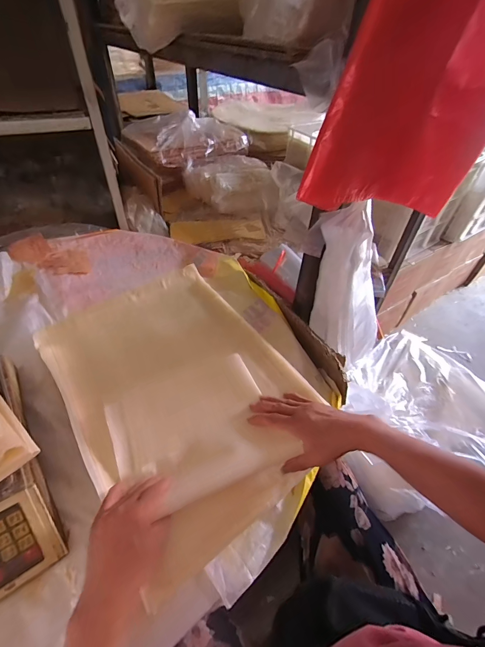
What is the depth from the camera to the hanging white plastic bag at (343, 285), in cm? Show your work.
Opposite edges: (343, 208), (349, 370)
Physical size across the line of sight ≈ 34.7 cm
Size in the image = sqrt((349 - 343)^2 + (370 - 208)^2) = 162 px
Focal length ≈ 300 px
Distance = focal length * physical size / size in the image = 300 * 34.7 / 162 = 64.3 cm
